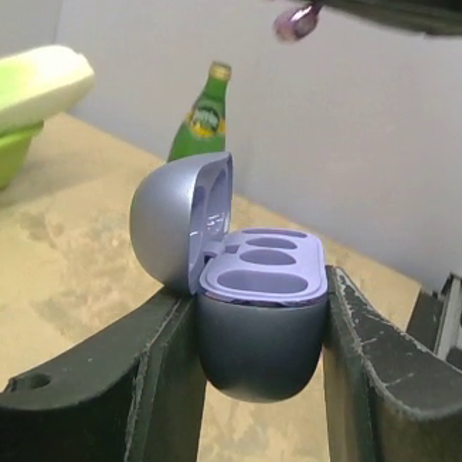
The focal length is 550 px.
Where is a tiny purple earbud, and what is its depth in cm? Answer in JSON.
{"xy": [291, 21], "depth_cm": 21.5}
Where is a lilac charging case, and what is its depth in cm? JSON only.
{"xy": [257, 323], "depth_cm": 10.6}
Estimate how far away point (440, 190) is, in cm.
75.8
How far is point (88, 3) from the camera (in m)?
0.88
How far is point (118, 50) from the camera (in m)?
0.88
